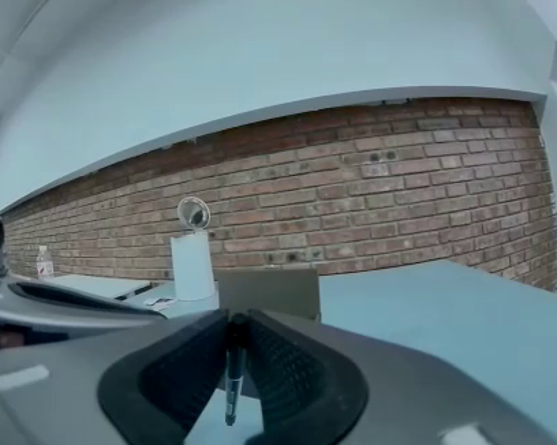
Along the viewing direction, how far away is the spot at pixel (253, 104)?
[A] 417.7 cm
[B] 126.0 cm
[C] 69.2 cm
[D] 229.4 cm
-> C
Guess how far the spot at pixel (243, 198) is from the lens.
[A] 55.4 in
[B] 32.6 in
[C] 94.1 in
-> B
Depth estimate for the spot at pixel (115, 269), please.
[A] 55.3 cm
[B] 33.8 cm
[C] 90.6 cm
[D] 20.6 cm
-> C
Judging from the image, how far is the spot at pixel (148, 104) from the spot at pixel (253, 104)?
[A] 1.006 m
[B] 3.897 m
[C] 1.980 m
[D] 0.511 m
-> D
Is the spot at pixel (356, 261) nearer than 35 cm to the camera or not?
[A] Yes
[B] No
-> B
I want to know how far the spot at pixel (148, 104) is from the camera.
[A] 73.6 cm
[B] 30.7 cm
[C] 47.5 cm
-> A
